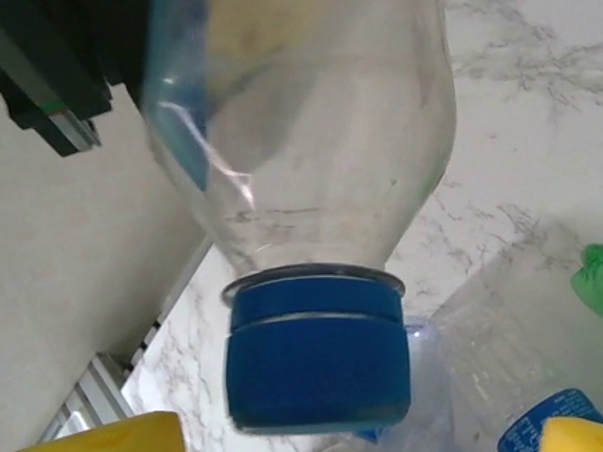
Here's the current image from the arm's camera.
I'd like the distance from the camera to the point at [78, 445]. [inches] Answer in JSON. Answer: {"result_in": 3.1}
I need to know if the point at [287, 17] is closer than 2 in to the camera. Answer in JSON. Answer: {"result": false}
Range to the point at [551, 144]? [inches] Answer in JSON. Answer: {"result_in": 16.9}
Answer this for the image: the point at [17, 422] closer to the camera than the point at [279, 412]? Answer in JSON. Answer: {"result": false}
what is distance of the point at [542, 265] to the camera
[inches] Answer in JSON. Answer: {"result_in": 15.8}
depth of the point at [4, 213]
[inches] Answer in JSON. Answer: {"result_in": 22.5}
